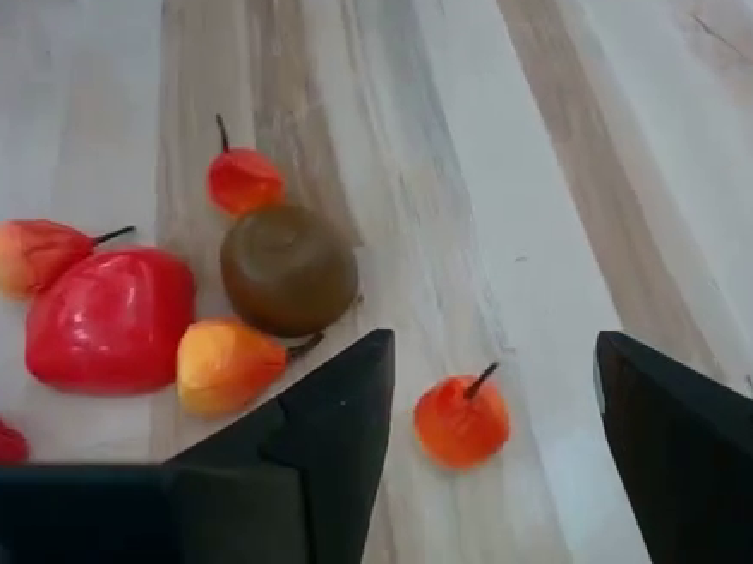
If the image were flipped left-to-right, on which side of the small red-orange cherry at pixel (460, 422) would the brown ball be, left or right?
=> right
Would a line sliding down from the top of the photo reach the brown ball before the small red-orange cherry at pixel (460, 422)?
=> yes
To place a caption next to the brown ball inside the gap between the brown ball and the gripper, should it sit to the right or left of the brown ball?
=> right
